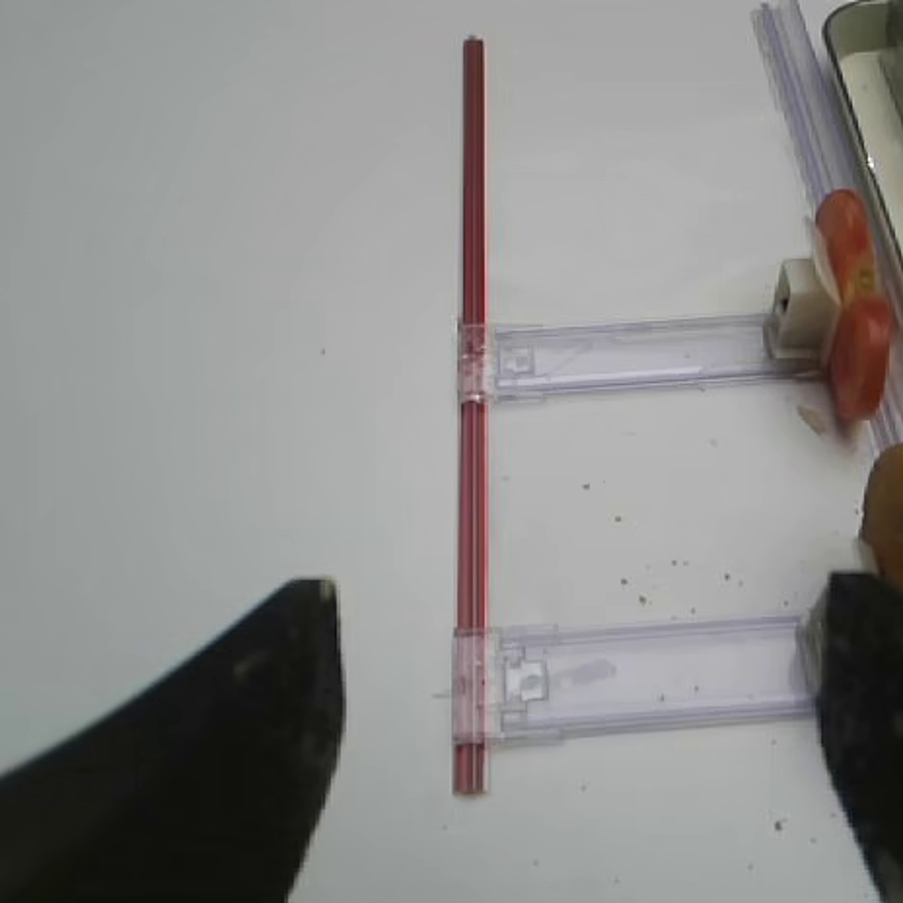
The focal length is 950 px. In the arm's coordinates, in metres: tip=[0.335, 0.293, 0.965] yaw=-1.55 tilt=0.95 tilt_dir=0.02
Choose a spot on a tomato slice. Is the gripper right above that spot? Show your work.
Tomato slice: pixel (866, 325)
Going straight down, the gripper lands at: (577, 884)
Gap right in the picture ≈ 0.106 m
Gap up in the picture ≈ 0.173 m
Picture right, in the arm's axes = (cos(yaw), sin(yaw)) = (cos(-1.55), sin(-1.55)) = (0.021, -1.000)
Picture up, in the arm's axes = (-sin(yaw), cos(yaw)) = (1.000, 0.021)
Move = gap right × picture right + gap up × picture up = 0.106 × (0.021, -1.000) + 0.173 × (1.000, 0.021) = (0.175, -0.102) m
Goal = tip + move = (0.335, 0.293) + (0.175, -0.102) = (0.510, 0.191) m
Length of the move = √(0.175² + (-0.102)²) = 0.203 m
Lined up (within 0.02 m)? 0.203 ≥ 0.02, so no
